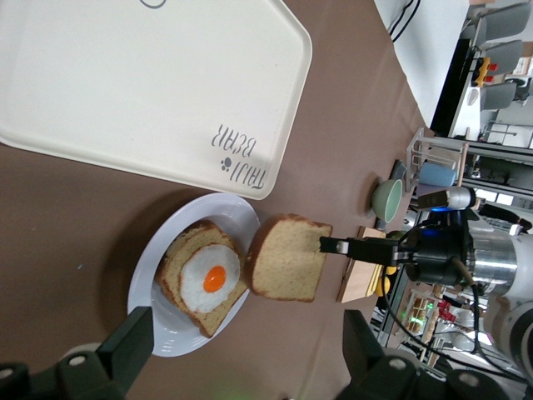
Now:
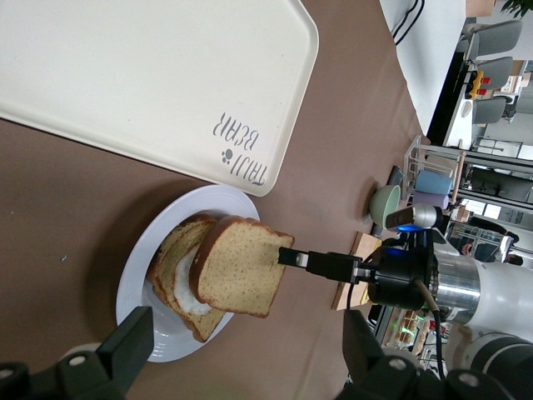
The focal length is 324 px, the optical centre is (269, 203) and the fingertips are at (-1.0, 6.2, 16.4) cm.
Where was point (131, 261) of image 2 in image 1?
[140, 266]
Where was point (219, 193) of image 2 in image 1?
[219, 200]
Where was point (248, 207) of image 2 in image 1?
[247, 212]
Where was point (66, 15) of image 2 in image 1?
[71, 52]
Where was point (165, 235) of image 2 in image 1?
[170, 241]
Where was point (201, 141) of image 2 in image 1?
[200, 152]
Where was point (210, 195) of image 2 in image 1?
[210, 203]
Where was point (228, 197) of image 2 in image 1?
[228, 204]
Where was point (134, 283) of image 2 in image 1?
[143, 286]
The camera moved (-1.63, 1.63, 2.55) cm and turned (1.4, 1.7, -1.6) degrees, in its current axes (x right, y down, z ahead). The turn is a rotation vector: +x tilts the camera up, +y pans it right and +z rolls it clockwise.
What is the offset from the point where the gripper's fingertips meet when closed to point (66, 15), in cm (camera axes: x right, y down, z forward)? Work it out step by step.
In image 1: (71, 52)
Lens distortion: small
Without the rotation = (71, 52) rotated by (-1.4, -1.7, 1.6) degrees = (64, 53)
Shift in y = 53 - 15 = 38 px
Pixels from centre = 53 - 203 = -150 px
Depth = (focal length · move down - pixels from centre · move ahead) / shift = (324 · 1.63 - (-150) · 2.55) / 38 = (528.12 - (-382.5)) / 38 = 910.62 / 38 = 24.0 cm
Right of the camera ≈ -15.2 cm
Down from the camera ≈ -14.1 cm
From the fingertips = (right, down, depth) - fingertips = (-15.2, -14.1, 24.0) - (-1.0, 6.2, 16.4) = (-14.2, -20.3, 7.6) cm
Is that point where the fingertips would close? no
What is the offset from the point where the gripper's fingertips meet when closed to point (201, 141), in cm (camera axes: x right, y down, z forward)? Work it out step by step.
In image 1: (200, 152)
Lens distortion: small
Without the rotation = (200, 152) rotated by (-1.4, -1.7, 1.6) degrees = (192, 158)
Shift in y = 158 - 141 = 17 px
Pixels from centre = 158 - 203 = -45 px
Depth = (focal length · move down - pixels from centre · move ahead) / shift = (324 · 1.63 - (-45) · 2.55) / 17 = (528.12 - (-114.75)) / 17 = 642.87 / 17 = 37.8 cm
Right of the camera = (x - centre x) · depth / focal length = (201 - 269) · 37.8 / 324 = -7.9 cm
Down from the camera = (y - centre y) · depth / focal length = (141 - 203) · 37.8 / 324 = -7.2 cm
From the fingertips = (right, down, depth) - fingertips = (-7.9, -7.2, 37.8) - (-1.0, 6.2, 16.4) = (-6.9, -13.4, 21.4) cm
Is that point where the fingertips would close? no
